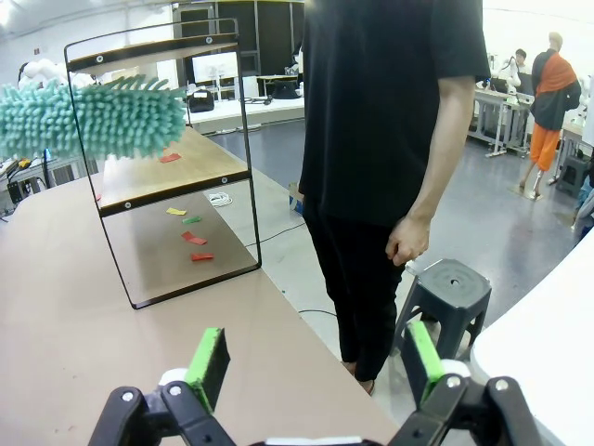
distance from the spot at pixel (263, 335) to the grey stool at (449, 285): 36 in
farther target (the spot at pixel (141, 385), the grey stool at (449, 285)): the grey stool at (449, 285)
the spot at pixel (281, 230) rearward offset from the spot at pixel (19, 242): 69 in
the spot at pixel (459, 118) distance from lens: 19 in
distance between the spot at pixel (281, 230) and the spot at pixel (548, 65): 102 in
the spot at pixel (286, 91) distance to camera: 92 in
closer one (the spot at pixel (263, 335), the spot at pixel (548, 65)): the spot at pixel (263, 335)
